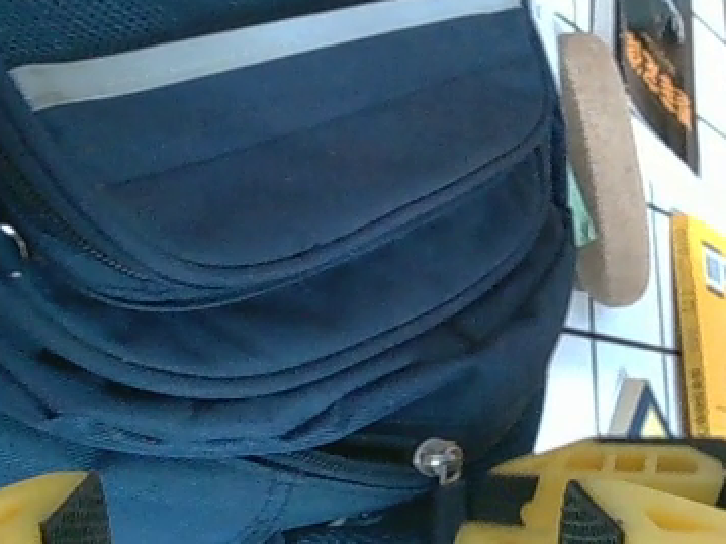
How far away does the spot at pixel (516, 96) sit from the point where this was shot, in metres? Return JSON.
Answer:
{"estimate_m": 0.271}
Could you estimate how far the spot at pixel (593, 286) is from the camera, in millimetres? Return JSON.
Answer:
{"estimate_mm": 459}
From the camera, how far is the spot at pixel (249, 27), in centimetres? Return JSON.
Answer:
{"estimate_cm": 20.3}
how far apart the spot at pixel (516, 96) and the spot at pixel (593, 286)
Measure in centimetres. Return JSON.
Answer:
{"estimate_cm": 21.4}
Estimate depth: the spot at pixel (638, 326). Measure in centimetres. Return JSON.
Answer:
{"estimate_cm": 52.9}
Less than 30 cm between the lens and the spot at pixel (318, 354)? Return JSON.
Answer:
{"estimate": true}
